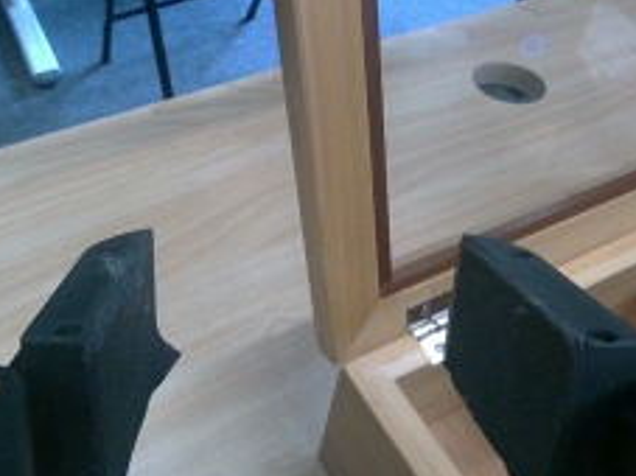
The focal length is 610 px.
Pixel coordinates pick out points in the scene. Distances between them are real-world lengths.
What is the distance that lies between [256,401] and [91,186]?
164mm

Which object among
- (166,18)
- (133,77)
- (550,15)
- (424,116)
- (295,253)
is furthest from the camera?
(166,18)

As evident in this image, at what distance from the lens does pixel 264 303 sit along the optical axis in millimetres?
296

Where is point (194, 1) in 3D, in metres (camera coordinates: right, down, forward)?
(-0.331, -0.631, 1.609)

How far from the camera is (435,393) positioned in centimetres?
22.3

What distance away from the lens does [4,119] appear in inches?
49.07

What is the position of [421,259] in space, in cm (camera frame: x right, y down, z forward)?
(3.3, 0.7, 20.0)

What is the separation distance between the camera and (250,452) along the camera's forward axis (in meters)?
0.245

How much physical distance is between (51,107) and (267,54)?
1.708 ft

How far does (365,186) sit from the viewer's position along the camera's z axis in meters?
0.175

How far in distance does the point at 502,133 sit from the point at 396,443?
10.8 cm

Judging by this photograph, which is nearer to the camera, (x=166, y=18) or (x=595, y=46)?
(x=595, y=46)

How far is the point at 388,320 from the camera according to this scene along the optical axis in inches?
7.82

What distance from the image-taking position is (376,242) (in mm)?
185

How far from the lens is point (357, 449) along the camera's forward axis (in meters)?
0.205

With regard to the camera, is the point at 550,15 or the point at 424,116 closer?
the point at 424,116

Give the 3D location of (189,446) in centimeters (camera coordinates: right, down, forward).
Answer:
(-5.3, 8.6, 24.4)

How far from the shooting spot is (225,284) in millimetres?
302

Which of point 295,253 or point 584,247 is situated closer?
point 584,247

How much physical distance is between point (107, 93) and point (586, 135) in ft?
4.172

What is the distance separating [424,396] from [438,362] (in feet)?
0.086

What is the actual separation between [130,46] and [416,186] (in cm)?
143.4

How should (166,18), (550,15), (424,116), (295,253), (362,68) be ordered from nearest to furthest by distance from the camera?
(362,68) → (424,116) → (550,15) → (295,253) → (166,18)
